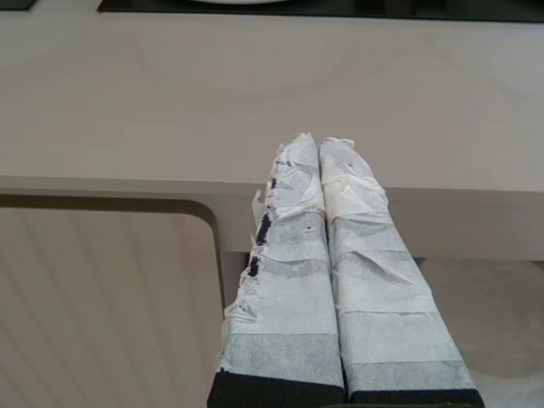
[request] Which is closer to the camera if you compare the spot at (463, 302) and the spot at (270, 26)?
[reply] spot at (270, 26)
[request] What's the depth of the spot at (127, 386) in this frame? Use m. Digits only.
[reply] 0.639
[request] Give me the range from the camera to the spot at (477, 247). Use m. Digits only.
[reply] 0.429
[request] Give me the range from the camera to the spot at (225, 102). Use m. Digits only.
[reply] 0.450
